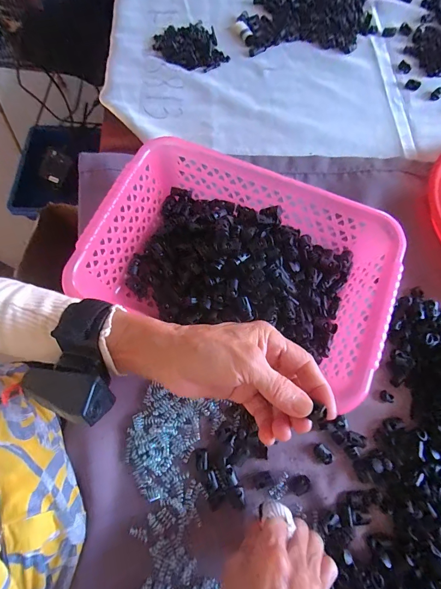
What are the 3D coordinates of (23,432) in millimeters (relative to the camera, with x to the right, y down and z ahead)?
(-188, 132, 300)

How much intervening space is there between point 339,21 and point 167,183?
423 mm

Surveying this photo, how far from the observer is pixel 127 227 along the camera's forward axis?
1.196ft

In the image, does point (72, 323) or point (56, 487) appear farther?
point (56, 487)

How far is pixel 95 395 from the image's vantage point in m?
0.232

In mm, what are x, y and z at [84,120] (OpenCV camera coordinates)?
(-348, -446, 804)

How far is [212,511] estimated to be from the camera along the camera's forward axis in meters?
0.311

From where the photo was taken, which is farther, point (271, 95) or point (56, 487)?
point (271, 95)

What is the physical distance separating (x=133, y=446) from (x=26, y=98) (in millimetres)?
951

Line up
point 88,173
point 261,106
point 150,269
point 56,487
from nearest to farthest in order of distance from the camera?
point 56,487, point 150,269, point 88,173, point 261,106

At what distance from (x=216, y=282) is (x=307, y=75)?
39.5cm

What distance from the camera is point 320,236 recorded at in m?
0.387

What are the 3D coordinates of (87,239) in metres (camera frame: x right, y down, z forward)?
(-0.135, -0.056, 0.318)

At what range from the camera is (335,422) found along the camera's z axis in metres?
0.341

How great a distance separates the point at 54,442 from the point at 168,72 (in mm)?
532

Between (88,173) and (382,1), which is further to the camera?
(382,1)

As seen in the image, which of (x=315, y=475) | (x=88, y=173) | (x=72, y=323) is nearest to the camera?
(x=72, y=323)

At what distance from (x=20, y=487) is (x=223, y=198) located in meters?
0.358

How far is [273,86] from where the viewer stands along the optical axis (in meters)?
0.490

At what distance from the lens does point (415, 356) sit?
0.351 m

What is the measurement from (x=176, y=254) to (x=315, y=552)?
0.313 m

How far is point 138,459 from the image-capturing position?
0.321 m

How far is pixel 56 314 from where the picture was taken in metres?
0.254
